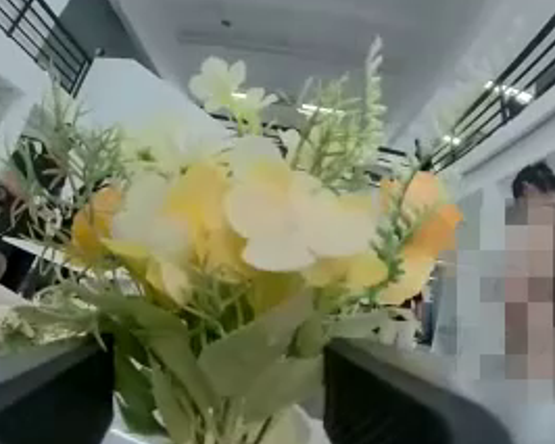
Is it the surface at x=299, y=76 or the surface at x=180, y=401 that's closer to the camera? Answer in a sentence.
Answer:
The surface at x=180, y=401 is nearer the lens.
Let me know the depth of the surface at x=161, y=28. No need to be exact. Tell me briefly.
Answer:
Approximately 5.2 meters.
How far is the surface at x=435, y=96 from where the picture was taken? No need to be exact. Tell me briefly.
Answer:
About 5.4 meters.
